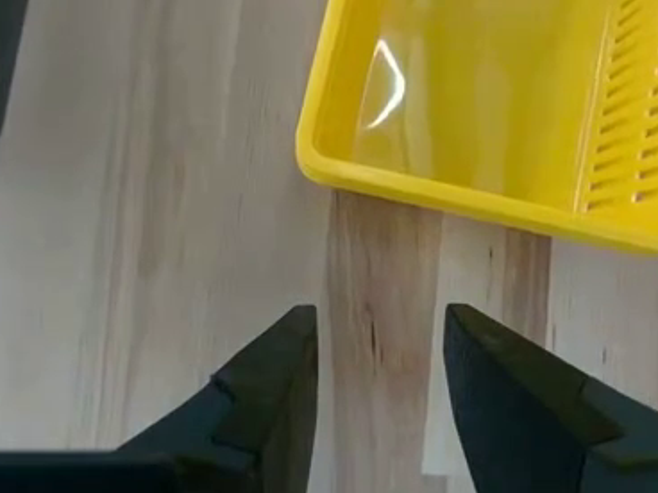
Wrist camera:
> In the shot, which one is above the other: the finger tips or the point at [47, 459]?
the finger tips
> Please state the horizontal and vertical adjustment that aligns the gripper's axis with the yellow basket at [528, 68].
right 0.067m / up 0.039m
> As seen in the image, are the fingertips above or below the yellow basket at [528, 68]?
below
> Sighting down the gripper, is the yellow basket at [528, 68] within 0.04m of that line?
no
